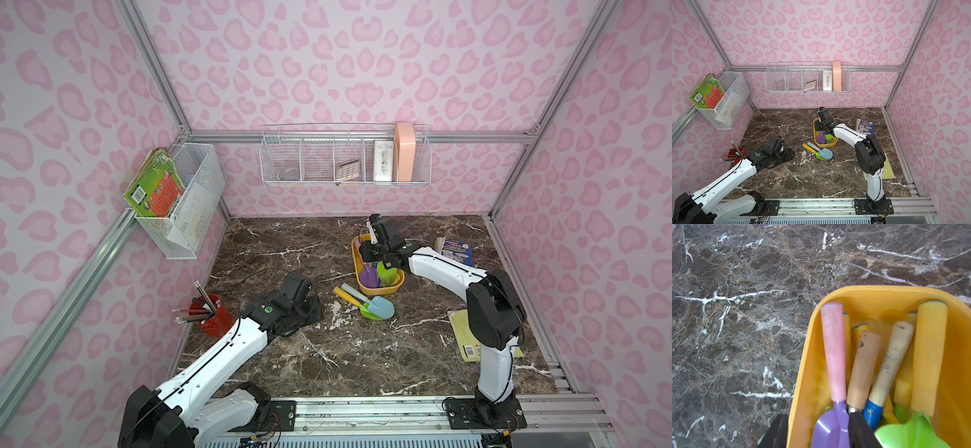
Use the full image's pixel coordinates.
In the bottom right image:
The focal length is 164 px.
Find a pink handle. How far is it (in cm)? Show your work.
Location: (833, 353)
Opposite edges: (825, 352), (845, 351)
Size in the image = √((845 - 825)² + (352 - 351)²) = 20 px
Physical size ≈ 2.2 cm
Distance = focal length · physical size / size in the image = 164 · 2.2 / 20 = 18.0 cm
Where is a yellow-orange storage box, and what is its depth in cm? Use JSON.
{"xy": [961, 340], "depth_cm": 16.1}
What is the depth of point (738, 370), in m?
0.28
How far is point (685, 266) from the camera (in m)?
0.41
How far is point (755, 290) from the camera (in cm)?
32.0
